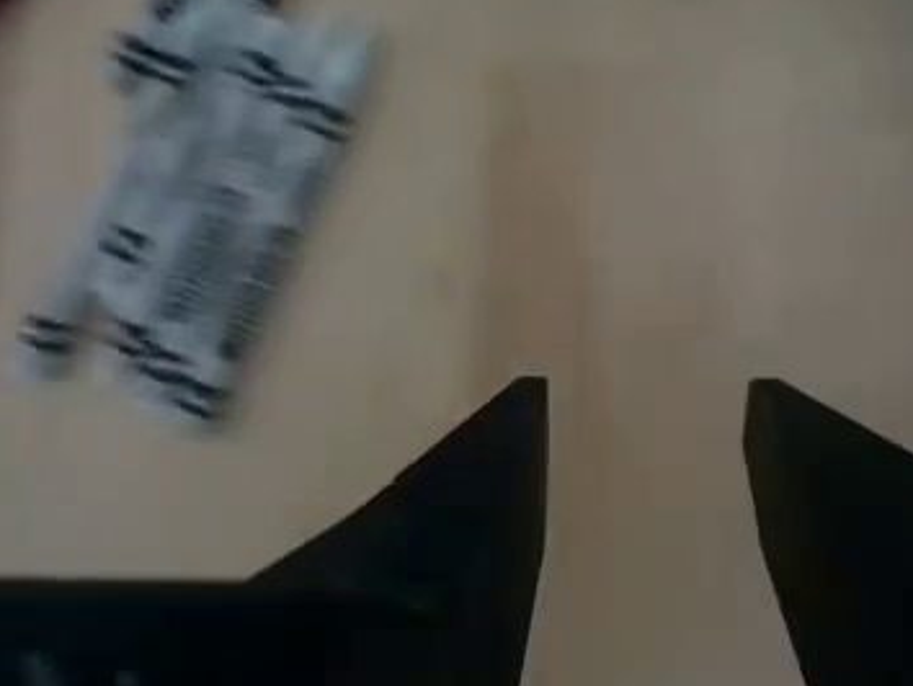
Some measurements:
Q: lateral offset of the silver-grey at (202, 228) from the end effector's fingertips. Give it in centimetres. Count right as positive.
-8.7
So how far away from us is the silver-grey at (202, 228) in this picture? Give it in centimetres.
17.0
